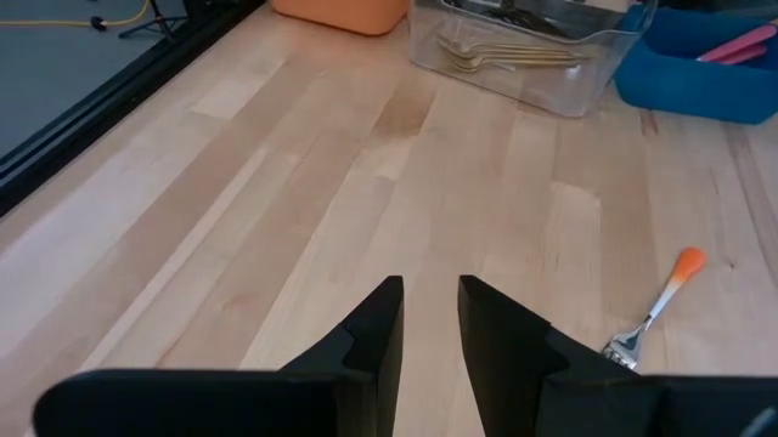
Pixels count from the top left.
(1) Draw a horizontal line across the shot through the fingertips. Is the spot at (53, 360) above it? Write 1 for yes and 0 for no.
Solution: 0
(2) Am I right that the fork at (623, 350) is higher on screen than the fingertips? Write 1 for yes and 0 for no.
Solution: 0
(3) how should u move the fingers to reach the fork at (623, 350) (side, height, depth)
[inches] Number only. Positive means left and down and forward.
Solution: -6.1, 5.0, 5.3
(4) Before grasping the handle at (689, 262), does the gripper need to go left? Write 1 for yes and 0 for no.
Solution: 0
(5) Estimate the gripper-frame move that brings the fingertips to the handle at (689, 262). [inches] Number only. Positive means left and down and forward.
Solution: -9.5, 3.5, 8.0
